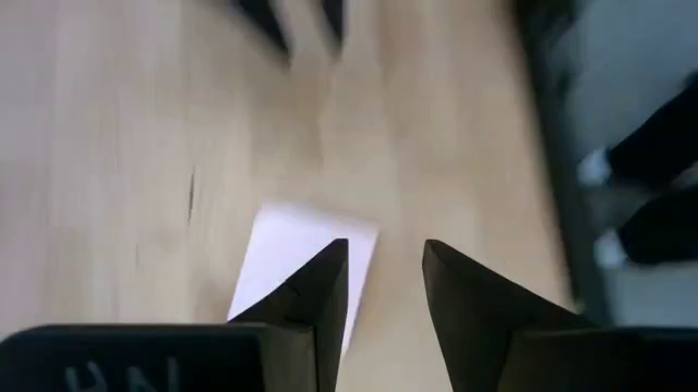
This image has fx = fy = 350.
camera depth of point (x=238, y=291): 0.217 metres
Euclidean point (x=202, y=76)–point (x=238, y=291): 0.158 metres
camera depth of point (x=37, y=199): 0.241 metres
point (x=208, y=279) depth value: 0.227 metres
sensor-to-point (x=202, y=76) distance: 0.258 metres
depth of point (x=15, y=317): 0.224 metres
